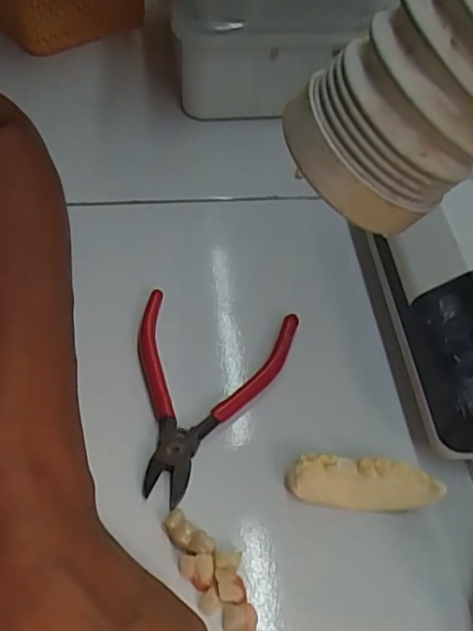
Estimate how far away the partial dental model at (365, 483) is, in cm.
27.4
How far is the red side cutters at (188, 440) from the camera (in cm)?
30.9
